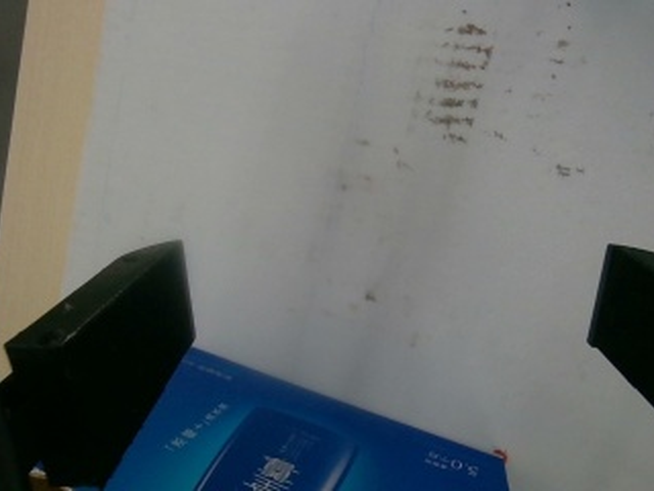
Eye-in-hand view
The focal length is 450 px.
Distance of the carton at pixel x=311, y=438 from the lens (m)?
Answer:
0.256
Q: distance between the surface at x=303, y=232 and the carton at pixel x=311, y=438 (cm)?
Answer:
13.2
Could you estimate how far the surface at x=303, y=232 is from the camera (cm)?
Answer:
30.9
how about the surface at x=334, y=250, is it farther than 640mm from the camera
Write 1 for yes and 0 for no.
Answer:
0
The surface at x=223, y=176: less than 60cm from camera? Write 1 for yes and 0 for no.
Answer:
1
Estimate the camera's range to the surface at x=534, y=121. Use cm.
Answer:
26.5
